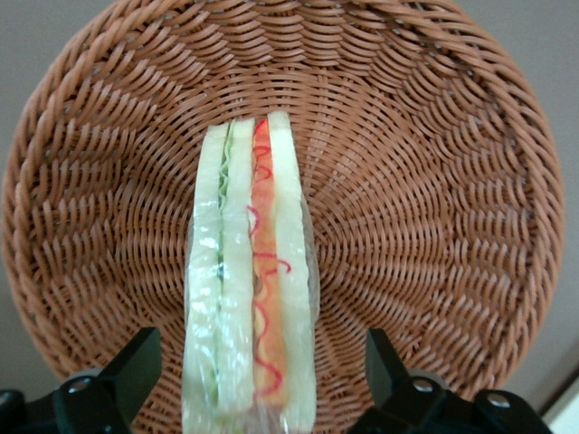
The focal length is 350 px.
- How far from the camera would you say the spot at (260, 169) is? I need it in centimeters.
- approx. 16.8 cm
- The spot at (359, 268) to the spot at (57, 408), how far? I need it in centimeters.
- approx. 17.7 cm
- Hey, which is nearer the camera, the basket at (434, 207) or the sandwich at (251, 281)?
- the sandwich
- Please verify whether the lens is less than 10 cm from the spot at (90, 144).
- nope
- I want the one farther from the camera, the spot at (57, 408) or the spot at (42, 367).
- the spot at (42, 367)
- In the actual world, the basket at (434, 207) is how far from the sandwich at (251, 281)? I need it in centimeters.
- approx. 13.9 cm
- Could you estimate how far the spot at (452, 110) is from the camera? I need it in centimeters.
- approx. 18.7 cm
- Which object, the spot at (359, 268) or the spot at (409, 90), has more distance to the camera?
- the spot at (359, 268)
